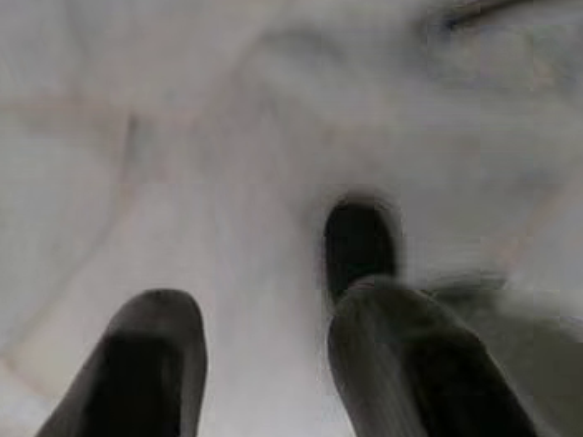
How far would I have to move to get from the surface at (265, 313) to the surface at (416, 368) in a straight line? [inches] Just the number.
24

How far would I have to move to get from the surface at (40, 234) to the surface at (390, 60) in a straight line? [inches] Just the number.
15

How far would I have to move to get from the surface at (388, 262) to the surface at (240, 141) in a straight line? [inches] Just the number.
7

Could you estimate how far the surface at (240, 141) is from the camera? [inches] Just the number.
27

closer to camera: the surface at (390, 60) or the surface at (416, 368)?
surface at (416, 368)

